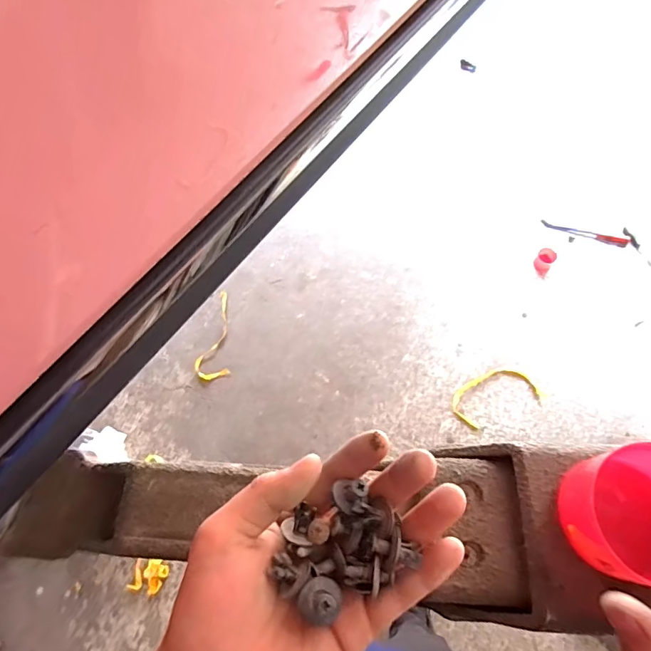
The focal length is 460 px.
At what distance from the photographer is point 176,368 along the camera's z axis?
1.51 meters

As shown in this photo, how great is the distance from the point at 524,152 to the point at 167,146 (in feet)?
5.72

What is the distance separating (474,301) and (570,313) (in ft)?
1.03

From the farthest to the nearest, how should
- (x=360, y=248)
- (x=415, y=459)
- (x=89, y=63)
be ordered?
1. (x=360, y=248)
2. (x=89, y=63)
3. (x=415, y=459)

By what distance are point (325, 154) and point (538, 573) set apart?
0.887 ft

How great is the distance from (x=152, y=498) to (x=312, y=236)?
4.870 ft

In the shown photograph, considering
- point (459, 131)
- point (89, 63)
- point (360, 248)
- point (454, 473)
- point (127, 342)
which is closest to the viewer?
point (127, 342)

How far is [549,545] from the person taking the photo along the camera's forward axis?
259 mm

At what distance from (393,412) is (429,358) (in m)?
0.22

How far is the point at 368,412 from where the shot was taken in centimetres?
145.7

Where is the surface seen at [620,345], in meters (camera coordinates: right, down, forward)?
(0.961, 0.066, 1.503)

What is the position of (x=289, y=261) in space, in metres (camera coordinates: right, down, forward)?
(-0.129, -0.232, 1.661)

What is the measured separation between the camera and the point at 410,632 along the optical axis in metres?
0.81

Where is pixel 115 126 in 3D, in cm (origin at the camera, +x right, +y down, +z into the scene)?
(-29.4, -27.9, 64.8)

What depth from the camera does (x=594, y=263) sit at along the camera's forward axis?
5.360 feet

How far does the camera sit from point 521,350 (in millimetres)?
1484

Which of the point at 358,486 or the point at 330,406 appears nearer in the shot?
the point at 358,486

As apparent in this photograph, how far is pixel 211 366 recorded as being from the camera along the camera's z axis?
1.54 m

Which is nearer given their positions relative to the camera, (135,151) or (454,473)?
(454,473)

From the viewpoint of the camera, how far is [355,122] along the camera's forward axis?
29.0 centimetres

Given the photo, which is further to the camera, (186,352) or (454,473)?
(186,352)

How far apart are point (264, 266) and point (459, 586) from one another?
4.658 ft

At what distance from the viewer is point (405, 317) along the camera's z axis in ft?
5.19
